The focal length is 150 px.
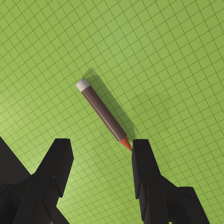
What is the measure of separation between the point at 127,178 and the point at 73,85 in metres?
0.180

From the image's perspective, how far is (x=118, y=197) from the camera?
0.273 meters

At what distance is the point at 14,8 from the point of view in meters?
0.212

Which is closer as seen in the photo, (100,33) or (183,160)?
(100,33)

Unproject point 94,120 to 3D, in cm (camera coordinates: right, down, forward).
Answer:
(-2.7, 1.4, 24.0)

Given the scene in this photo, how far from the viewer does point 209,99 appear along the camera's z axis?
0.694 ft

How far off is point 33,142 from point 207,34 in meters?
0.308

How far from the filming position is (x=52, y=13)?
208mm

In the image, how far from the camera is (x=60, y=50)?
21.9 centimetres

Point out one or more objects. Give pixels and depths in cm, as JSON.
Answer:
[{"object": "marker", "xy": [103, 112], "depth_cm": 21.7}]

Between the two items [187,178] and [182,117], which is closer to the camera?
[182,117]

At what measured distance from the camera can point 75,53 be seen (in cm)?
21.7

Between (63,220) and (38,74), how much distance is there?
1.484 metres

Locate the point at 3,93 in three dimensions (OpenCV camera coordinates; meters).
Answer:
(-0.178, -0.030, 0.247)

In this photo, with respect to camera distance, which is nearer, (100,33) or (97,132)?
(100,33)

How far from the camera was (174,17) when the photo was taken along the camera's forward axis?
0.192 meters

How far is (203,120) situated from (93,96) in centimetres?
16.4

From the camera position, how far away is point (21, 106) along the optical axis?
0.819 feet
